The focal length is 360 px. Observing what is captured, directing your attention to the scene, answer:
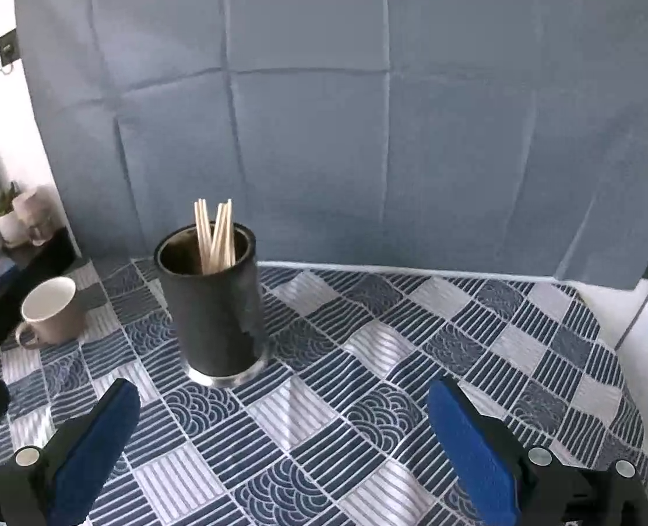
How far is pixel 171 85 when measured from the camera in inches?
16.79

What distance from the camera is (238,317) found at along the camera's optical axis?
0.361 m

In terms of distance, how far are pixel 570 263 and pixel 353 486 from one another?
0.530m

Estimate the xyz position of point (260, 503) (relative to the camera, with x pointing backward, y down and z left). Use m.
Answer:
(-0.286, 0.233, 0.055)

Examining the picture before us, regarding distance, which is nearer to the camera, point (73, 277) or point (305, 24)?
point (305, 24)

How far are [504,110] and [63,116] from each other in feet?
2.234

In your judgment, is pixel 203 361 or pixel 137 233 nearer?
pixel 203 361

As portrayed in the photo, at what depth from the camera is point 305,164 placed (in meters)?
0.490

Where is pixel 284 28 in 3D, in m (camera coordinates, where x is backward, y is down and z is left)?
(-0.381, -0.297, 0.040)

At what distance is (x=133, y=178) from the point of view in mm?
518

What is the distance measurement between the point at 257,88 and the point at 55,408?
1.647 feet

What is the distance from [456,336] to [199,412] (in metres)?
0.357

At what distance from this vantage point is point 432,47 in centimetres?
38.2

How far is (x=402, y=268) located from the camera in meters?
0.587

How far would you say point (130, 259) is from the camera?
609 mm

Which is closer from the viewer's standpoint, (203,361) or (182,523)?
(182,523)

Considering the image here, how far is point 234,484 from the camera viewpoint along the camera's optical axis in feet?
0.986
